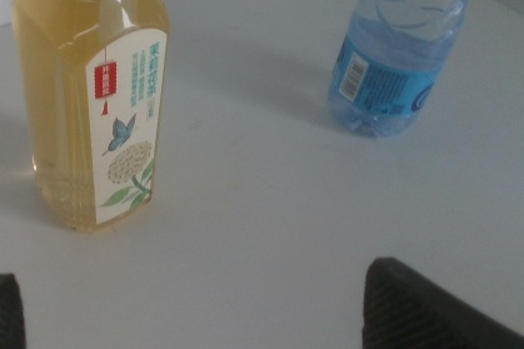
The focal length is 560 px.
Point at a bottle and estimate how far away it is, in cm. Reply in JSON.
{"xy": [89, 10], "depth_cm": 22.2}
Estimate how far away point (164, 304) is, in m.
0.292
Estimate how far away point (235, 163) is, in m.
0.367
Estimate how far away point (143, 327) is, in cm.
28.2
